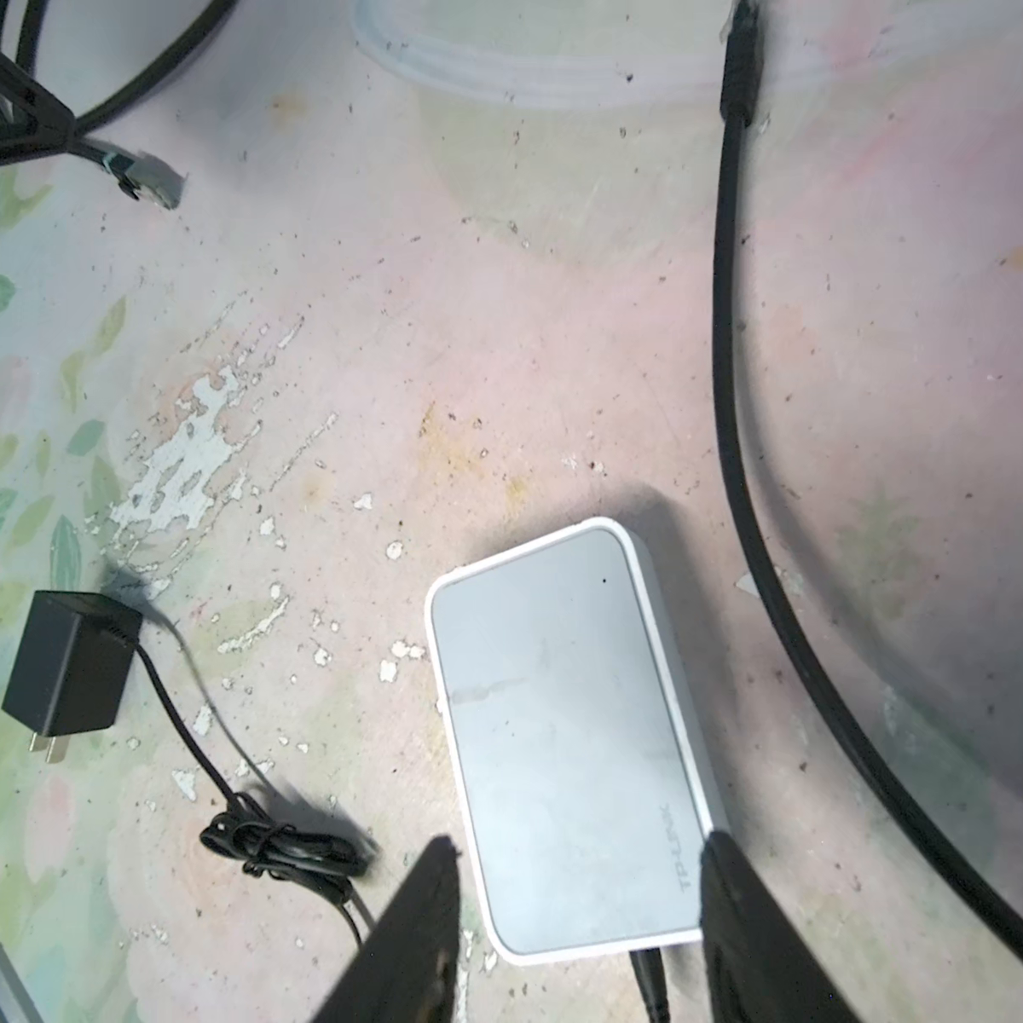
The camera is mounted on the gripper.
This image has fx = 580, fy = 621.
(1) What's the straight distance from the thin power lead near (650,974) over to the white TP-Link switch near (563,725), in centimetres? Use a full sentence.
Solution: The estimated distance from the white TP-Link switch to the thin power lead is 6.4 cm.
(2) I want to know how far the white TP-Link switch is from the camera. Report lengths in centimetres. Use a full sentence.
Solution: The white TP-Link switch is at a depth of 16.0 cm.
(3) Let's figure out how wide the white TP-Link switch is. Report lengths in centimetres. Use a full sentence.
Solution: The breadth of the white TP-Link switch is about 7.1 cm.
